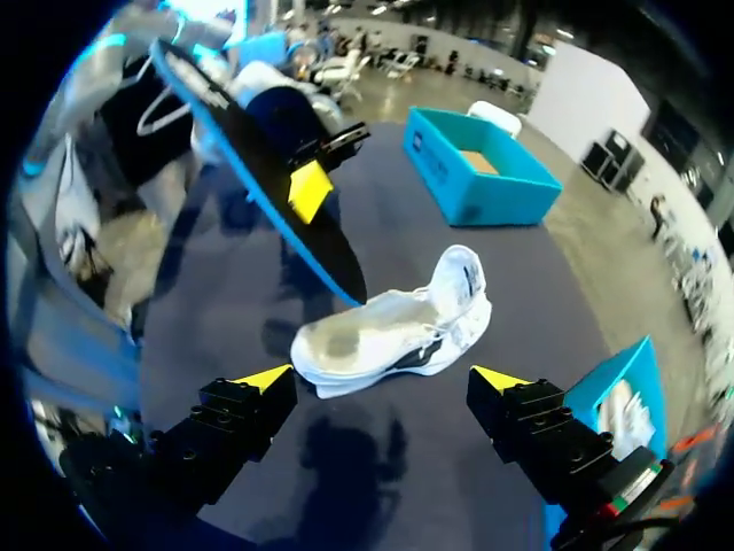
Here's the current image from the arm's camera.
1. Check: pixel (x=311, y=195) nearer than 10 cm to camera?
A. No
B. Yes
A
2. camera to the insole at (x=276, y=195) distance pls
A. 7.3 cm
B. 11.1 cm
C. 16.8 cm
B
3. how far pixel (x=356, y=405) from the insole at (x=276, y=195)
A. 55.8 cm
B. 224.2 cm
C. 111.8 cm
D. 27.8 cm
D
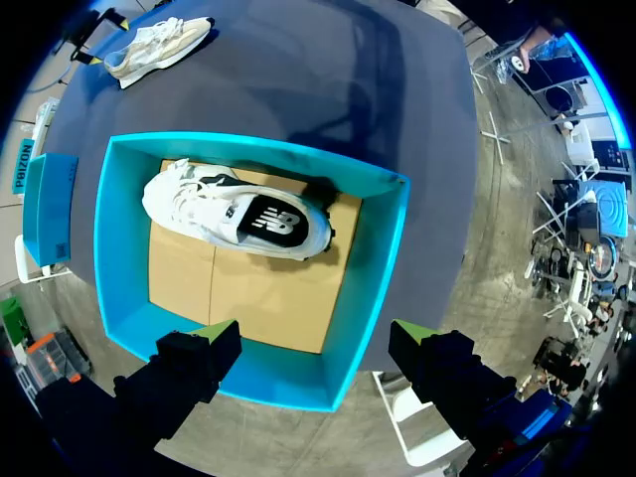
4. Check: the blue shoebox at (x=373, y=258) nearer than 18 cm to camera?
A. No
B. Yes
A
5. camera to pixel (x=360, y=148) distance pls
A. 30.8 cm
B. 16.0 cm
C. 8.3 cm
A
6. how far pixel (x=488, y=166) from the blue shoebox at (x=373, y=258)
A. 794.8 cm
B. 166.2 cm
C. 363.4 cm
B
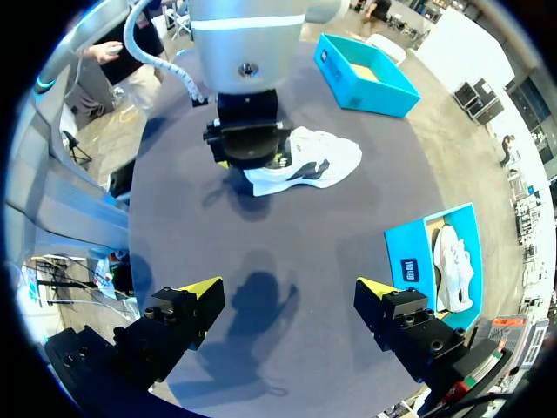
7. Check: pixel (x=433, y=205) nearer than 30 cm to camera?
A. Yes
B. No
B
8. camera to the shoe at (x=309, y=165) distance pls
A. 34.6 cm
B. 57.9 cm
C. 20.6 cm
A
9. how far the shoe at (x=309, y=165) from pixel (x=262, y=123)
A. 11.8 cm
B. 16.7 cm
B
